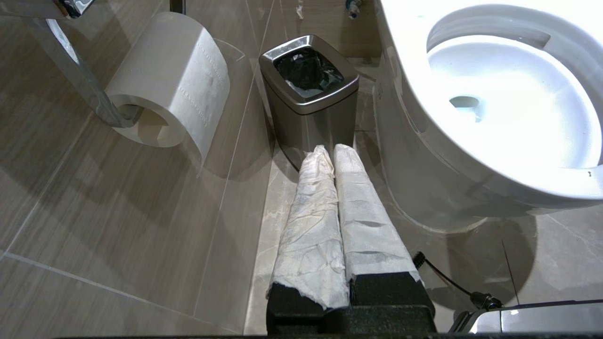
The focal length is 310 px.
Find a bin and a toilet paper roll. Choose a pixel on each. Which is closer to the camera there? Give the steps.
Bin: at (313, 111), depth: about 66.6 cm
Toilet paper roll: at (170, 80), depth: about 23.8 cm
Depths: 23.8 < 66.6
Closer: toilet paper roll
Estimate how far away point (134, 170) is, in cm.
32.9
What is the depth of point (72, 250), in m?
0.254
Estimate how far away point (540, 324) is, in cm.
42.9
